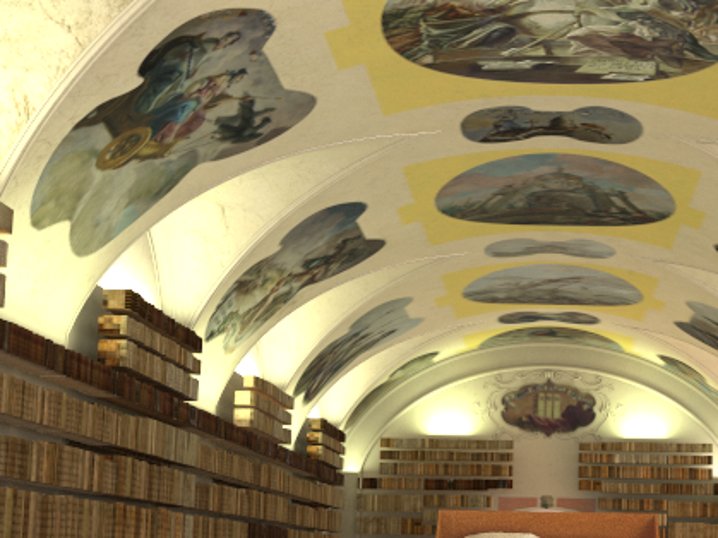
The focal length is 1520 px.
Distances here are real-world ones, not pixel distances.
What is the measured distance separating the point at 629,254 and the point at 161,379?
10850mm

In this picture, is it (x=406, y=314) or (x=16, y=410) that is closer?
(x=16, y=410)

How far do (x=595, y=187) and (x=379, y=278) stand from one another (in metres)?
6.35

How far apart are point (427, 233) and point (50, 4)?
12658mm

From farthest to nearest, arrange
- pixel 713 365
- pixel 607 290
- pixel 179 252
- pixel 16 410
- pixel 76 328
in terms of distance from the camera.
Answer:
pixel 713 365
pixel 607 290
pixel 179 252
pixel 76 328
pixel 16 410

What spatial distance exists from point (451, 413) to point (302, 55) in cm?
2380

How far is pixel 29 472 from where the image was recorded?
14934mm

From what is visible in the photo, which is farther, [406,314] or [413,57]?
[406,314]

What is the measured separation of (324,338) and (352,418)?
31.0 ft

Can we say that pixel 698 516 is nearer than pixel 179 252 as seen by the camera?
No

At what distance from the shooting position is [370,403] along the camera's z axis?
39.4m

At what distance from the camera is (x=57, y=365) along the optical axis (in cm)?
1575

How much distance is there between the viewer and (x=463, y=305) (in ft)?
108

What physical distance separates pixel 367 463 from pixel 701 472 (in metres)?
8.59

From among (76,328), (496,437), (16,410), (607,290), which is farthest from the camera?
(496,437)

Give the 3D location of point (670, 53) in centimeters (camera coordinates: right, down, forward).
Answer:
(349, -242, 1691)

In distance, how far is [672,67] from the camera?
17338 mm

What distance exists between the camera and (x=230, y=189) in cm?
2115

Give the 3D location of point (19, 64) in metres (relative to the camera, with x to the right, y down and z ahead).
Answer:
(-3.02, -1.83, 14.27)

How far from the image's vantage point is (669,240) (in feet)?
84.1

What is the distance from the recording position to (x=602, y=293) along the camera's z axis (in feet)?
105

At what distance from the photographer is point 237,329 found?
24.5 meters

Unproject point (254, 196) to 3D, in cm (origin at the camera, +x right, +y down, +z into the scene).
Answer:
(-141, -99, 2132)
